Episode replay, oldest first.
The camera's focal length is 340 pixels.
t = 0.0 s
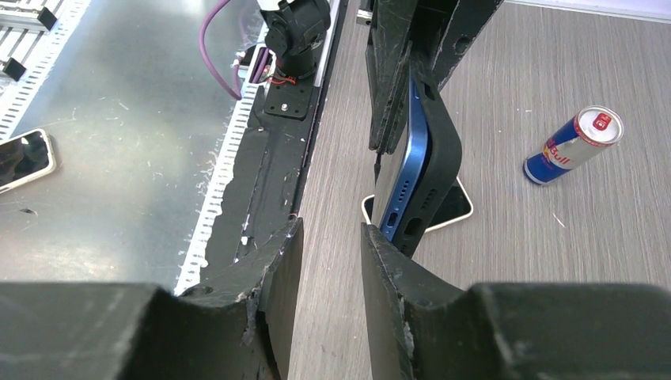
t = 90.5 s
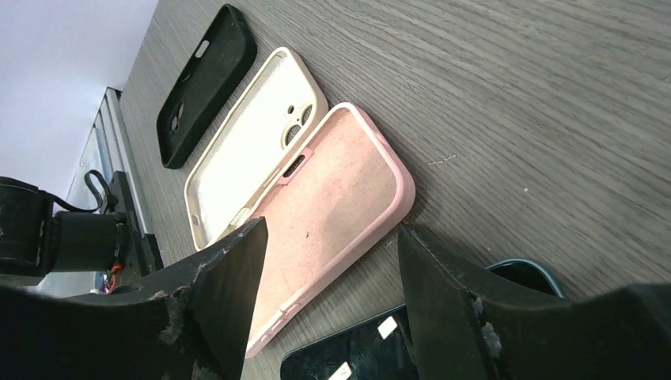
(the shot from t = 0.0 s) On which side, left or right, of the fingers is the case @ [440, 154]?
Confirmed: right.

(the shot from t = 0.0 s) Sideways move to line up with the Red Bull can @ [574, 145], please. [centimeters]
Looks like 29.0 cm right.

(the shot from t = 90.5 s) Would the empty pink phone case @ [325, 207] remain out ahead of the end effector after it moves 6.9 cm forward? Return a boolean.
false

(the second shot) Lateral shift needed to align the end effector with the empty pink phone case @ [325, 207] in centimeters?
Probably 0.3 cm left.

